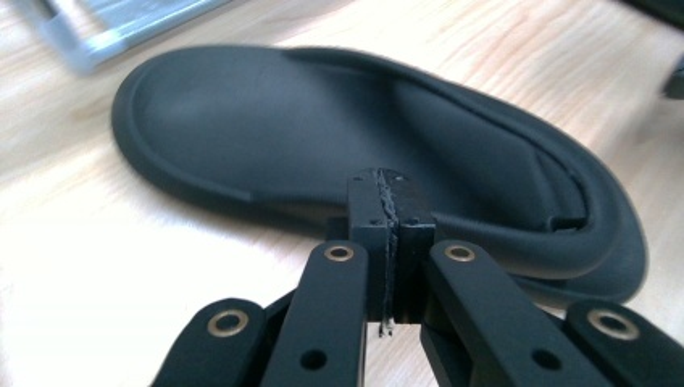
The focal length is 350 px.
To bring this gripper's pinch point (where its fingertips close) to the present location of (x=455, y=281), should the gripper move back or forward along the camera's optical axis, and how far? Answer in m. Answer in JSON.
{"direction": "back", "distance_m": 0.046}

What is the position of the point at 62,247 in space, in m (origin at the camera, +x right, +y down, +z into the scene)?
(-0.118, 0.023, 0.146)

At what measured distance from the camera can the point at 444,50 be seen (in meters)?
0.244

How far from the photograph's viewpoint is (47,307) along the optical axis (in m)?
0.137

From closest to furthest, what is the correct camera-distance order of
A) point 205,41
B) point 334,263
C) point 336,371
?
point 336,371
point 334,263
point 205,41

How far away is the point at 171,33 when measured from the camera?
195mm

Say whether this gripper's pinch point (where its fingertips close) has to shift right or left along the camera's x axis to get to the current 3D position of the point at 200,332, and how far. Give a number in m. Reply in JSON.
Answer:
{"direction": "left", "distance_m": 0.033}

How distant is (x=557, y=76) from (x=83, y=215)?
31.5 centimetres

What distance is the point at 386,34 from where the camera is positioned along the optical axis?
0.772ft

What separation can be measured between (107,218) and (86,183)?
20 mm

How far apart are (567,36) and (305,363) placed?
0.339 m

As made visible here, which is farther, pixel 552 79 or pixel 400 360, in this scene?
pixel 552 79

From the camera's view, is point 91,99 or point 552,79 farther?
point 552,79

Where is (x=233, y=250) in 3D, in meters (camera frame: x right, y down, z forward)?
(-0.051, 0.026, 0.162)

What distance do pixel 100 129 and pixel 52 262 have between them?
0.063 metres

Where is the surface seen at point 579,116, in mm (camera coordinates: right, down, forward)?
(174, -56, 255)

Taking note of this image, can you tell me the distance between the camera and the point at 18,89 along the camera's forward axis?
0.164 meters

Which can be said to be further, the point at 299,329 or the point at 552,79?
the point at 552,79

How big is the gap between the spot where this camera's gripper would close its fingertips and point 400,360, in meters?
0.094

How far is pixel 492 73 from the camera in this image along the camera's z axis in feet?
0.813

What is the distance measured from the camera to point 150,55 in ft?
0.612

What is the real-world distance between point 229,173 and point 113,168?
0.057 meters

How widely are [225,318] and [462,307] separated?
4.1 cm

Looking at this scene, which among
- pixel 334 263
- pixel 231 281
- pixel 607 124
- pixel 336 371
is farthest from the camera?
pixel 607 124

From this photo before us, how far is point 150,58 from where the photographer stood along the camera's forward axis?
0.173 m

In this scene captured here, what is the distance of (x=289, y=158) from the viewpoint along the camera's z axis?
164 millimetres

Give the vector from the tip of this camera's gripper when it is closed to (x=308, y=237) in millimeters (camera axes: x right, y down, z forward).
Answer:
(-26, 20, 59)
